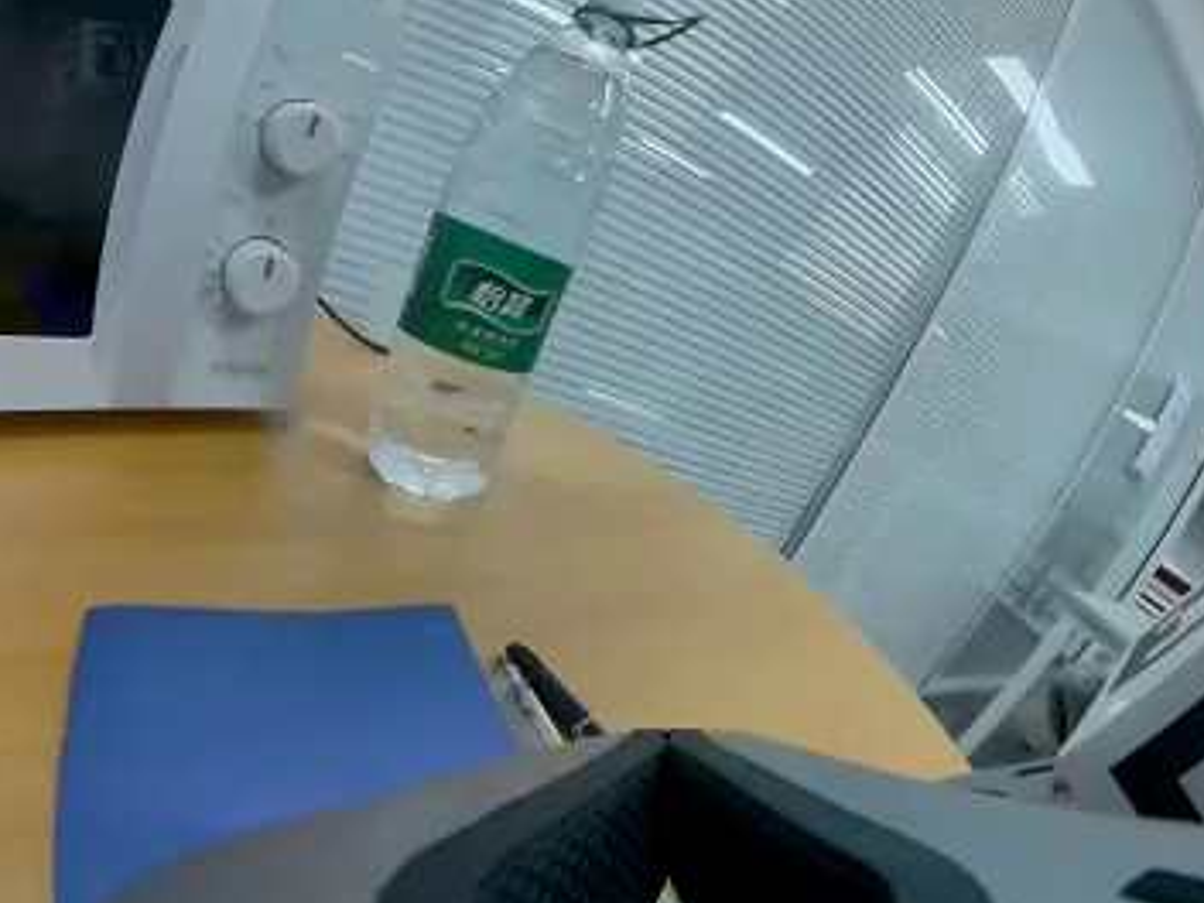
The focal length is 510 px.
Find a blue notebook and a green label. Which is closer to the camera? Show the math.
Blue notebook: pixel (206, 723), depth ≈ 12.6 cm
Green label: pixel (480, 302), depth ≈ 26.4 cm
Comparison: 12.6 < 26.4
Closer to the camera: blue notebook
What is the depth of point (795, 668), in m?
0.317
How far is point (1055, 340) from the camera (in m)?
1.161
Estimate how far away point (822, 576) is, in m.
1.257
